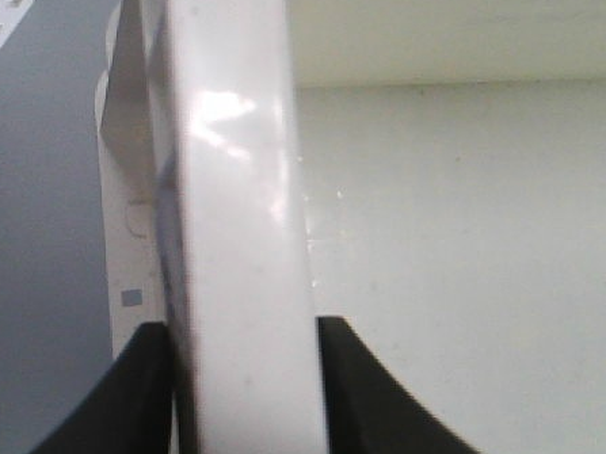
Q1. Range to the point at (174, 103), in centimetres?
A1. 8.7 centimetres

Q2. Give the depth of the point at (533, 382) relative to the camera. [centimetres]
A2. 33.3 centimetres

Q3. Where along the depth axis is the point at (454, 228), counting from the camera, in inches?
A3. 13.1 inches

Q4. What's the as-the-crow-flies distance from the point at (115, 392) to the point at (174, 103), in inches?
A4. 1.6 inches

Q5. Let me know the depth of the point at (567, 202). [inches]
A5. 13.9 inches

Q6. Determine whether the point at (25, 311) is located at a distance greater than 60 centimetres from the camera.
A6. yes

